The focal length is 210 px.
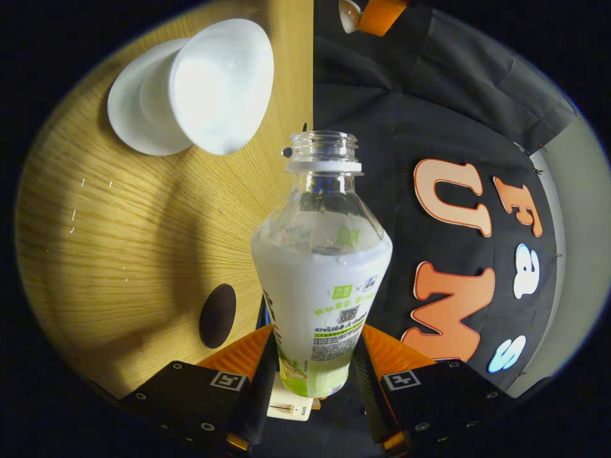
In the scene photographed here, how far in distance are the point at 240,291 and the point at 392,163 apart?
571mm

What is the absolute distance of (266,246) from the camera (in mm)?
63

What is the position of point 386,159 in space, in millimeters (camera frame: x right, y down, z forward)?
(250, -246, 567)

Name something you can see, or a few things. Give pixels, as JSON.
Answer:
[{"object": "water bottle", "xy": [321, 273]}, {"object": "teacup", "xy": [221, 95]}]

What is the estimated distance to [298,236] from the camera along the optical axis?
0.199ft

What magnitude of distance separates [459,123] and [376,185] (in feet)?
1.588

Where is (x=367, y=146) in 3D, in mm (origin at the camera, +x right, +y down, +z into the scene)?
(196, -302, 585)

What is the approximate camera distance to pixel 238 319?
0.284m

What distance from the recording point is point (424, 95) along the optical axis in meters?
0.518

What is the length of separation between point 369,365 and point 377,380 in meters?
0.015

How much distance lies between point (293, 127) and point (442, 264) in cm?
55.5

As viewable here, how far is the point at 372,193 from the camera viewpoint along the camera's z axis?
555 millimetres

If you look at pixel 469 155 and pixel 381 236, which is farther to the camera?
pixel 469 155

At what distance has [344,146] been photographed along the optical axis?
6.2cm

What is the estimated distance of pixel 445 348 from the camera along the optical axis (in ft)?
1.264

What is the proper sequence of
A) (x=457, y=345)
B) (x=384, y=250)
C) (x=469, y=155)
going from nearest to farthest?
(x=384, y=250) → (x=457, y=345) → (x=469, y=155)

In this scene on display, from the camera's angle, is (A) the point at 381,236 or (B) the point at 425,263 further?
(B) the point at 425,263

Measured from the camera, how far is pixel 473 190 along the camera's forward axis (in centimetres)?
50.4
